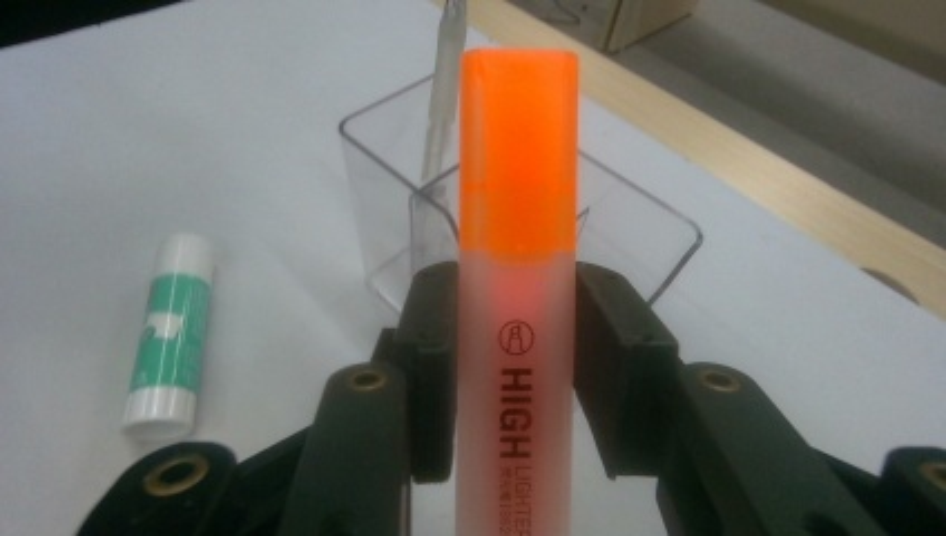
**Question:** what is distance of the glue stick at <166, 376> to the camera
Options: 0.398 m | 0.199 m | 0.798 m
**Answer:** 0.199 m

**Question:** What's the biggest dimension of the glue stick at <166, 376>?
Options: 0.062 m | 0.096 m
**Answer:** 0.096 m

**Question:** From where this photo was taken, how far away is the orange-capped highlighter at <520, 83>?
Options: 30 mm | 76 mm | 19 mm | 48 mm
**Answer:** 76 mm

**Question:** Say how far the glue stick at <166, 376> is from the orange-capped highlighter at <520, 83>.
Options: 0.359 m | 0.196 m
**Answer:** 0.196 m

